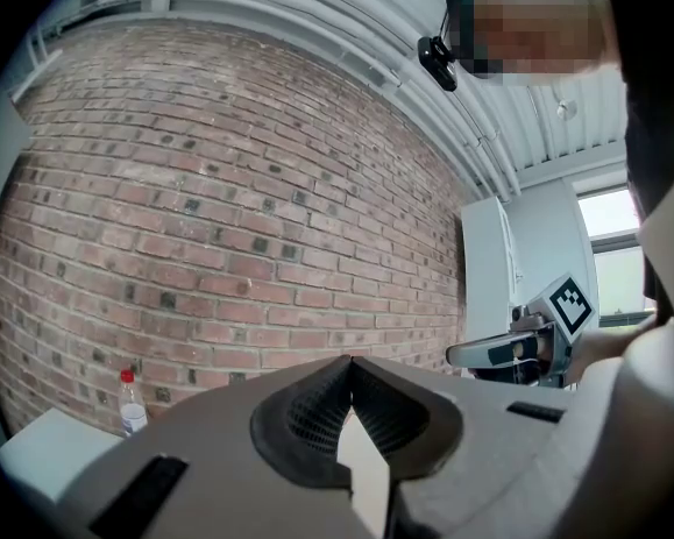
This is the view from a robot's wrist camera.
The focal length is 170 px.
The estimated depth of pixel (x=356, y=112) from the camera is 71 cm.
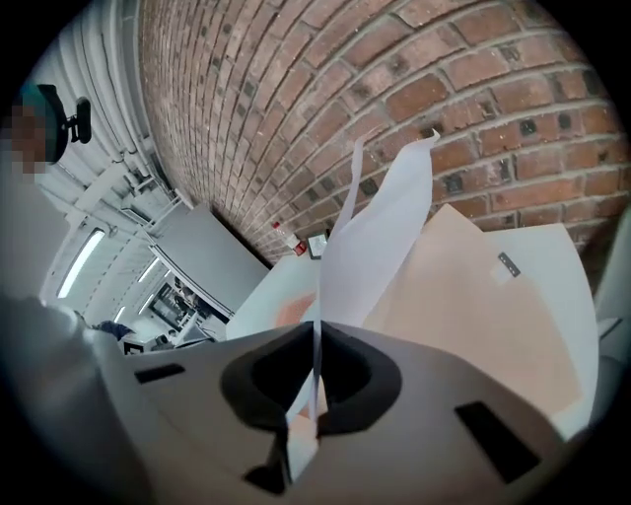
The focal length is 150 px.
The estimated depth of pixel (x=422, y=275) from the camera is 20 cm.
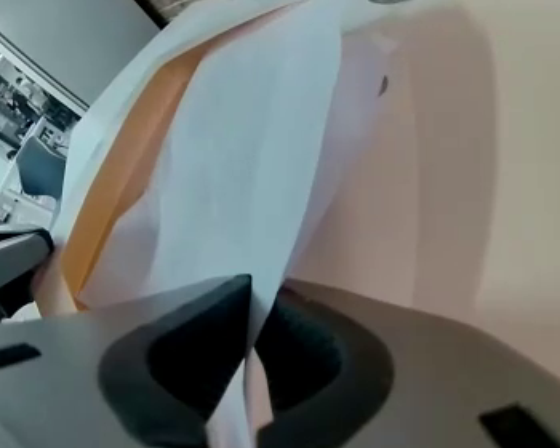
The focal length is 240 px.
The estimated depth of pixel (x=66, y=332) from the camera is 5 cm.
